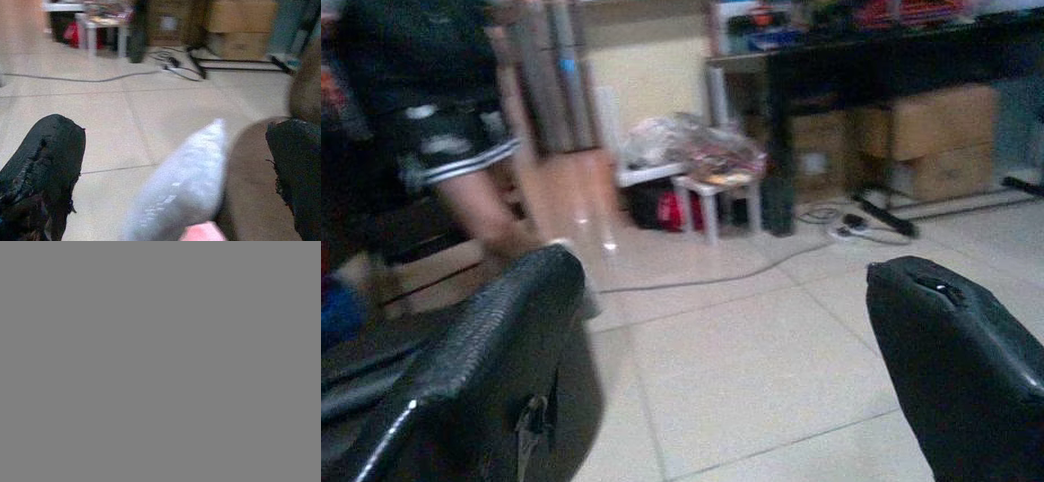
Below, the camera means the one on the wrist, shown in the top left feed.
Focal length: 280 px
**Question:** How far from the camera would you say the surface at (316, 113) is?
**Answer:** About 63.9 centimeters.

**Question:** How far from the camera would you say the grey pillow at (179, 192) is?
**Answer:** About 51.5 centimeters.

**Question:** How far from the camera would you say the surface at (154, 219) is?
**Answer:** About 55.8 centimeters.

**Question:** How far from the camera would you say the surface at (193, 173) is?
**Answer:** About 52.2 centimeters.

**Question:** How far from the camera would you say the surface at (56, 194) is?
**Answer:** About 7.2 centimeters.

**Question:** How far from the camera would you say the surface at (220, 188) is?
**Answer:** About 51.4 centimeters.

